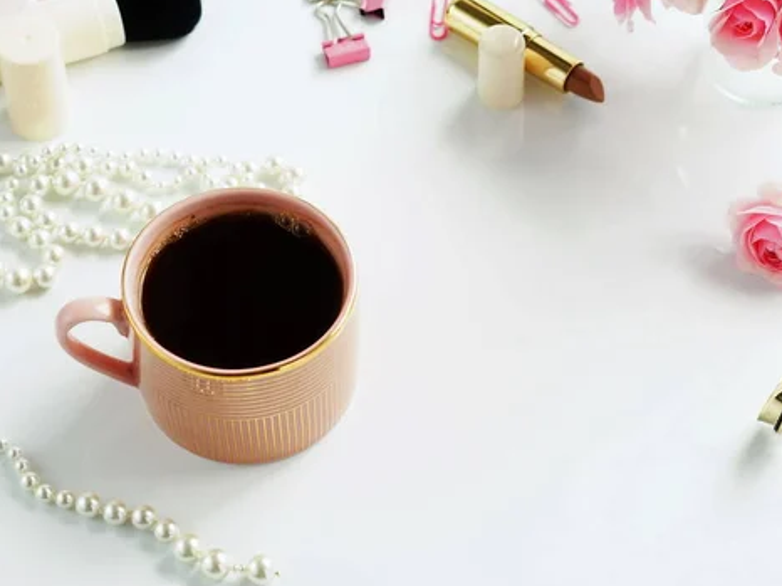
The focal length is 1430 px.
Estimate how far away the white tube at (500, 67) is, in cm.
80.2
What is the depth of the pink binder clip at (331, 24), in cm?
83.6
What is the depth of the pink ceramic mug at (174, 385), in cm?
63.9
